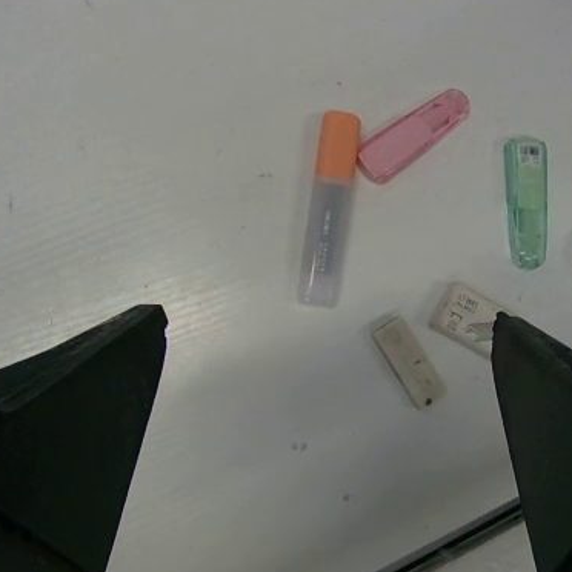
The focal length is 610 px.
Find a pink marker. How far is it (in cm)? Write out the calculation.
Pixel: (408, 139)
Endpoints: (403, 117), (426, 152)
Apparent size = √((426 - 403)² + (152 - 117)²) = 42 px
True size ≈ 2.6 cm
Depth = focal length × true size / apparent size = 610 × 2.6 / 42 = 37.8 cm
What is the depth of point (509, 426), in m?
0.132
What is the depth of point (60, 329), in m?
0.329
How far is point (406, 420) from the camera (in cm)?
35.8
